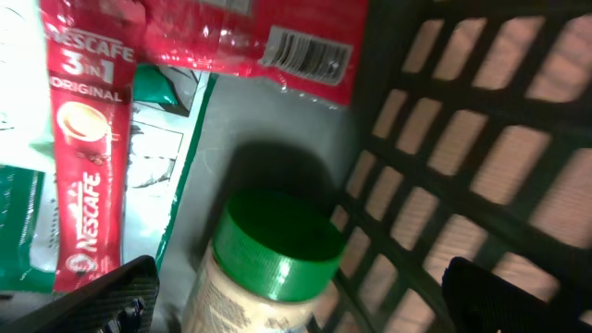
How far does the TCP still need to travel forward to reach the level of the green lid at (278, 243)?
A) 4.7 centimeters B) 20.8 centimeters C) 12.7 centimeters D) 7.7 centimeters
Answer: A
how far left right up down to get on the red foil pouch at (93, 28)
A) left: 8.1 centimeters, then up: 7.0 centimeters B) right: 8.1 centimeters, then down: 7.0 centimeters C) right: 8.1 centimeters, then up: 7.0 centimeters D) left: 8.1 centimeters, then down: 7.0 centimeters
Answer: A
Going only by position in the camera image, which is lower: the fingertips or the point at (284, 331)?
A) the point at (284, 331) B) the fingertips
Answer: A
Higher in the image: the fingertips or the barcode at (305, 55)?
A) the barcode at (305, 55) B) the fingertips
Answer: A
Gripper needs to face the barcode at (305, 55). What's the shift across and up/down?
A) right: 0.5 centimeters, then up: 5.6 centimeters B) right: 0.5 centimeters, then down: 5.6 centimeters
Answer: A
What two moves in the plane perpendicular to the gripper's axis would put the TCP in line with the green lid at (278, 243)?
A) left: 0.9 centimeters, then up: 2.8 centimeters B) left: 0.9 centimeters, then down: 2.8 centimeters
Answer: B
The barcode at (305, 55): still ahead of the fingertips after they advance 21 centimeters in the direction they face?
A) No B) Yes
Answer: A
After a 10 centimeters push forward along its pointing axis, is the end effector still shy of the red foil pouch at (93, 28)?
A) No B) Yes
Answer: A
